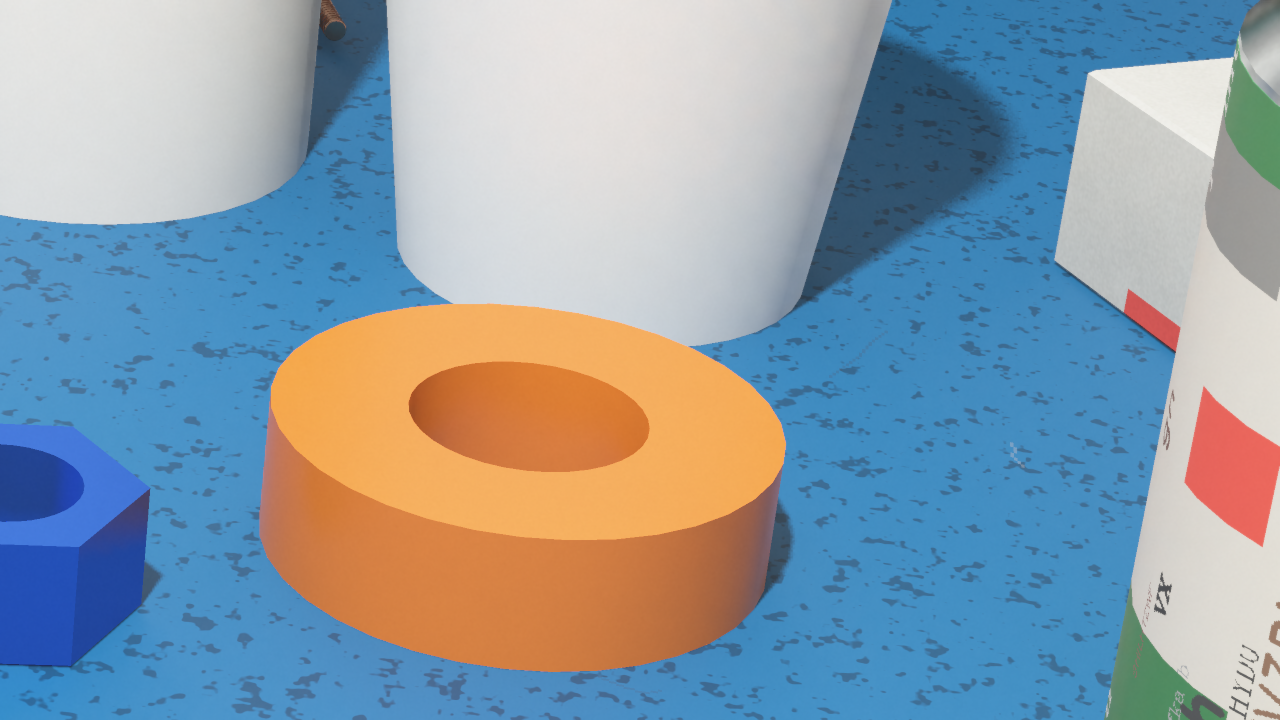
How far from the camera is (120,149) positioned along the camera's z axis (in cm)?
62.4

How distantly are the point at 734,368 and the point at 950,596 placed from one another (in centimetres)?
6.9

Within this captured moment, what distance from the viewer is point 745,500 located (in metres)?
0.53

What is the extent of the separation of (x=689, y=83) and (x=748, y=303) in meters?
0.04

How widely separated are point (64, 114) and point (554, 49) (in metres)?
0.08

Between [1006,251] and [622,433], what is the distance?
0.12 meters

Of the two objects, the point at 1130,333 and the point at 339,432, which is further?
the point at 1130,333

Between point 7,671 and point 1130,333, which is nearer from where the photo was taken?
point 7,671

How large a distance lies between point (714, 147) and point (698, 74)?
0.043 ft

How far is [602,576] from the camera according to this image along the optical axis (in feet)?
1.70

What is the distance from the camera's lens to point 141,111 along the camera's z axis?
24.50 inches

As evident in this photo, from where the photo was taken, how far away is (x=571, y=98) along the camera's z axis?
58.9cm

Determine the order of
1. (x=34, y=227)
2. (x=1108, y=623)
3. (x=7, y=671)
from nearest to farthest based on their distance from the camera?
(x=7, y=671), (x=1108, y=623), (x=34, y=227)

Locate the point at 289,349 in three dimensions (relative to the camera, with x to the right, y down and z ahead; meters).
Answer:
(-0.051, -0.002, 0.597)

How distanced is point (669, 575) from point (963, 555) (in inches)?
2.29

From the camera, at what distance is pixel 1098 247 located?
0.65 metres

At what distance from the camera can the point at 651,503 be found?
1.726 ft

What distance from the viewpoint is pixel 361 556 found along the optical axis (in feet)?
1.71

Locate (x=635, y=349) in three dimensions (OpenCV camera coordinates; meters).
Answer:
(-0.001, -0.001, 0.567)

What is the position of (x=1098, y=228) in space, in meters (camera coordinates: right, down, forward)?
(0.072, -0.021, 0.647)

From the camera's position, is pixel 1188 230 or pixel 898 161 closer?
pixel 1188 230

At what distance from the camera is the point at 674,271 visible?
60.6cm

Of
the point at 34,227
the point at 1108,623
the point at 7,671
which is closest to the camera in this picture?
the point at 7,671
